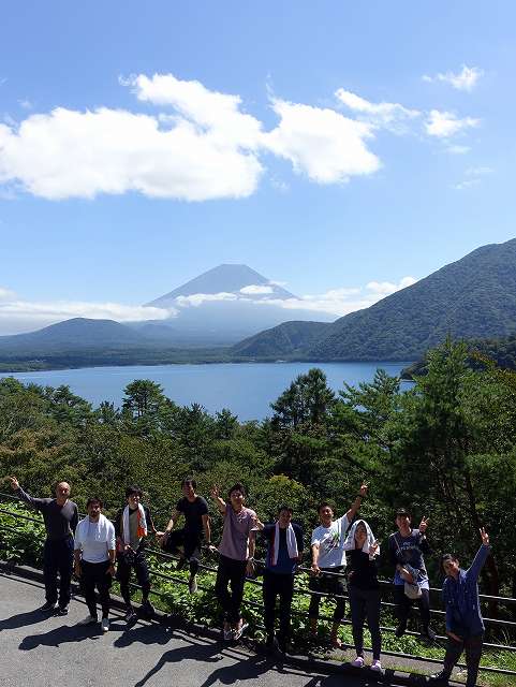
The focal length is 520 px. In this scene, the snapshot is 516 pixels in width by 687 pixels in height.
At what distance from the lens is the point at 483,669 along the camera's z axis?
15.6ft

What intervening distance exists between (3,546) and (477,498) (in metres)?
11.2

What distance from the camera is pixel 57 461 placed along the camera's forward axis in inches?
1085

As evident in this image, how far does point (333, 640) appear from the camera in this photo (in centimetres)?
543

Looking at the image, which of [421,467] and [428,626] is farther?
[421,467]

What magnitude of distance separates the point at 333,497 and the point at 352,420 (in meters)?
7.00

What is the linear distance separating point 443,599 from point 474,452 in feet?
32.4

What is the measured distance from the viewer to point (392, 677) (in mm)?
4824

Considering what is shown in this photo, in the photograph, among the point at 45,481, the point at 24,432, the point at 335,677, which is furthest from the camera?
the point at 24,432

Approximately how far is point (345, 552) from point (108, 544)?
2641mm

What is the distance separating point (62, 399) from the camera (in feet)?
239

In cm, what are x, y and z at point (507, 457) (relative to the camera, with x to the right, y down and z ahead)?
(589, 269, 1222)

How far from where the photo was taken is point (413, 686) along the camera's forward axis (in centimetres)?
477

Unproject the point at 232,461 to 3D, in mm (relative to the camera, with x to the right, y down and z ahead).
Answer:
(-2056, 9382, 41438)

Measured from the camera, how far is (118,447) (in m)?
34.3

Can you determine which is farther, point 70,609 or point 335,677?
point 70,609

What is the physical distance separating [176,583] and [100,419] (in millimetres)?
62548

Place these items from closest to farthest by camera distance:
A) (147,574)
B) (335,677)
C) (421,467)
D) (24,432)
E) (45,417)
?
(335,677), (147,574), (421,467), (24,432), (45,417)

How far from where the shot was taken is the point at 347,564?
5922 millimetres

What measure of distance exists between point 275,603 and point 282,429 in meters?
42.6

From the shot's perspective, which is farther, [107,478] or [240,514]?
[107,478]

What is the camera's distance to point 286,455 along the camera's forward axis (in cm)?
3856

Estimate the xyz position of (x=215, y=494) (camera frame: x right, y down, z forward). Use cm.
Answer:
(-50, 176, 606)
